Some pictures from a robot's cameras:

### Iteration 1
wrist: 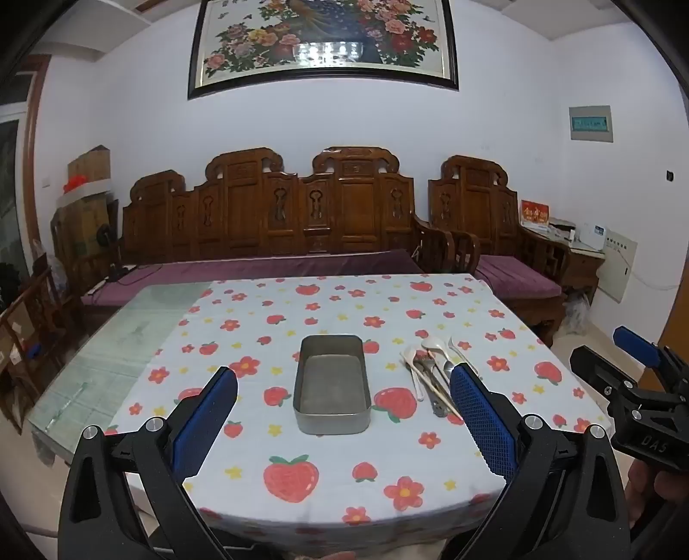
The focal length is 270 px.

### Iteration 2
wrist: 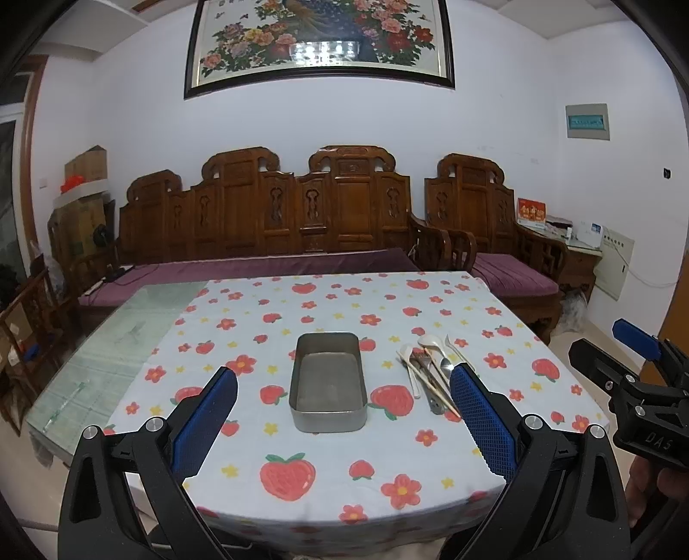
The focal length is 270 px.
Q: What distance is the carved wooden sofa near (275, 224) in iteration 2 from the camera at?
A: ~152 cm
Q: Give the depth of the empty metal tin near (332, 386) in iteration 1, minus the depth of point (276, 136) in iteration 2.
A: -91 cm

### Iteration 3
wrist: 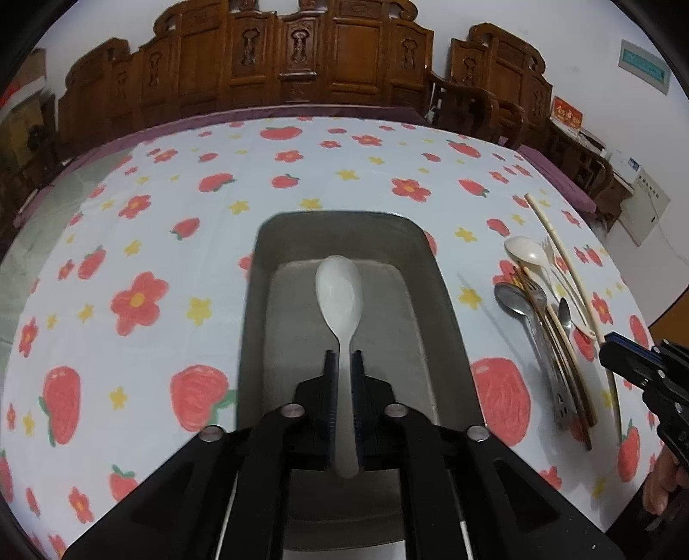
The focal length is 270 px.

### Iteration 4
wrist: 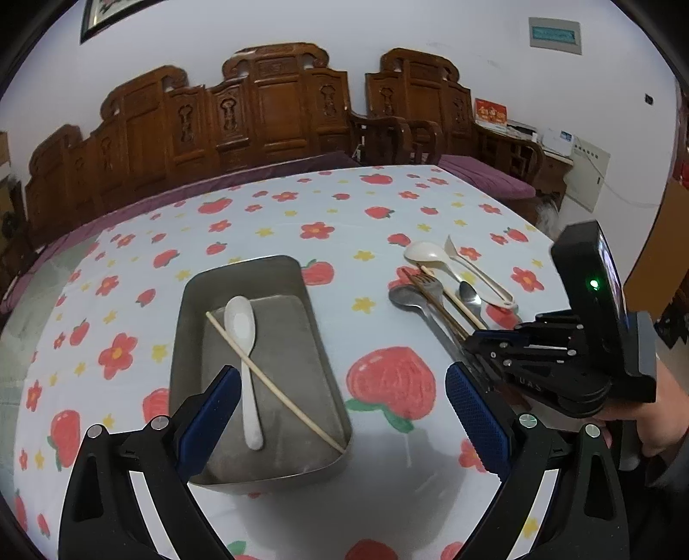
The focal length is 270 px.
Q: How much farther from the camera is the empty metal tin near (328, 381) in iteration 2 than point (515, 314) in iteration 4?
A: 21 cm

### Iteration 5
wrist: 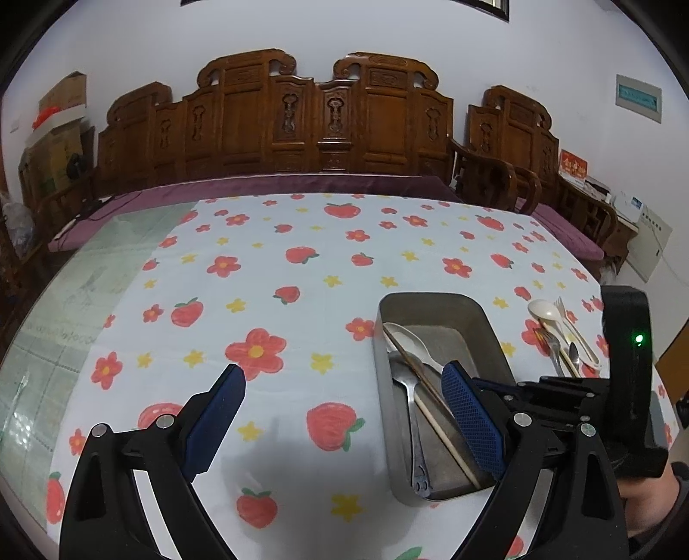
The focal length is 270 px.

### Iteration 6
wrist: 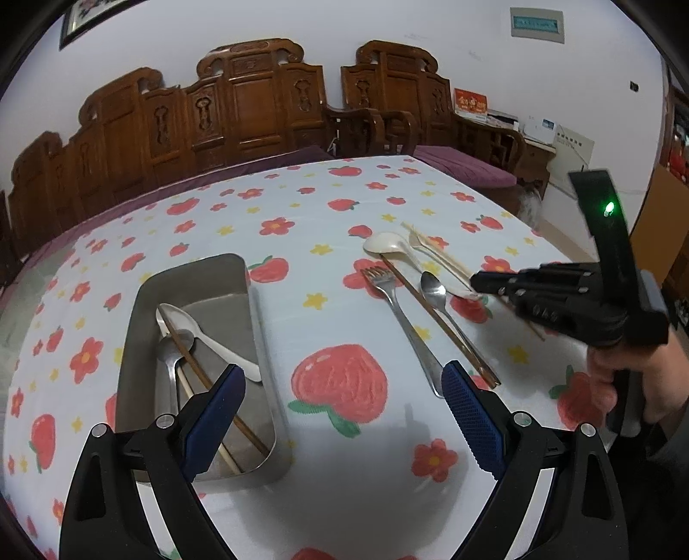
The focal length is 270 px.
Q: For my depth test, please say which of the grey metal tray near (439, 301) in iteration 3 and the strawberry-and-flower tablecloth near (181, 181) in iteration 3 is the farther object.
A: the strawberry-and-flower tablecloth
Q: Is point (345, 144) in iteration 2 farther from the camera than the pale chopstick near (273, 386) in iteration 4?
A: yes
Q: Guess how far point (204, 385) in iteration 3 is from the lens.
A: ~16 cm
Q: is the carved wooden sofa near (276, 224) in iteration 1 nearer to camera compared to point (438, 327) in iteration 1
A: no
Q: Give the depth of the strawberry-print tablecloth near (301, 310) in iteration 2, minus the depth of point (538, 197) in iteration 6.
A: -60 cm
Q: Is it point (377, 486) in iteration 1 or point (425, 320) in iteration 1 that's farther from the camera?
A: point (425, 320) in iteration 1
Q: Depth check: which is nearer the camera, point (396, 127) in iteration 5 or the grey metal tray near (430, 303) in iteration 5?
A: the grey metal tray near (430, 303) in iteration 5
